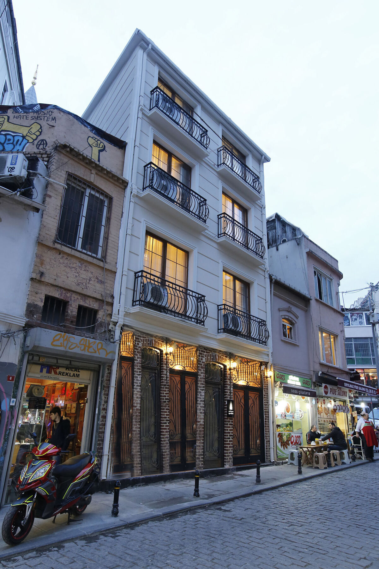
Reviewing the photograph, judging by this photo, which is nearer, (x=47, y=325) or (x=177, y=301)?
(x=47, y=325)

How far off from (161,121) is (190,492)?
36.5 ft

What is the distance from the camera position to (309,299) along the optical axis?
744 inches

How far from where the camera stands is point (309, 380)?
1747 centimetres

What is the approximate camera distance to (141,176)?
38.2 feet

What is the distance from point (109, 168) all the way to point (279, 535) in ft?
32.2

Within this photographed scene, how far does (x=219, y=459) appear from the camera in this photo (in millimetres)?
12219

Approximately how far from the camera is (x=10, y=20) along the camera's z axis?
616 inches

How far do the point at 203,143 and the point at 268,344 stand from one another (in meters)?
8.49

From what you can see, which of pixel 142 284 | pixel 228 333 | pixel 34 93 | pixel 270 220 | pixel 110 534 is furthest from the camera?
pixel 34 93

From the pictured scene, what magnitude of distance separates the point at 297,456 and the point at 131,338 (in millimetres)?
8832

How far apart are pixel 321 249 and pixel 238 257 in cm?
899

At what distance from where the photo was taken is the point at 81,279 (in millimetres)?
9344

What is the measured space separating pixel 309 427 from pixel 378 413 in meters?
12.3

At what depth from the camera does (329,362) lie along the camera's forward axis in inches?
794

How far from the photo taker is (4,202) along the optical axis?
819 centimetres

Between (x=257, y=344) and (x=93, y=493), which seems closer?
(x=93, y=493)

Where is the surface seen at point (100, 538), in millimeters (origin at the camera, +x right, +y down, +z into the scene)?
(-1366, 3880, 5684)

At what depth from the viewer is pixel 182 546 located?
5.36 metres

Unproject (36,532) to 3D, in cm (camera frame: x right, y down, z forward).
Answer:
(-236, 382, 571)

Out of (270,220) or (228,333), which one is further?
(270,220)

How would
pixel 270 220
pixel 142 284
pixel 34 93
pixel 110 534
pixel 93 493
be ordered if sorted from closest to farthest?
pixel 110 534
pixel 93 493
pixel 142 284
pixel 270 220
pixel 34 93

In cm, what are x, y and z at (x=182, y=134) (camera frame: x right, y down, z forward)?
(-26, -528, 1308)
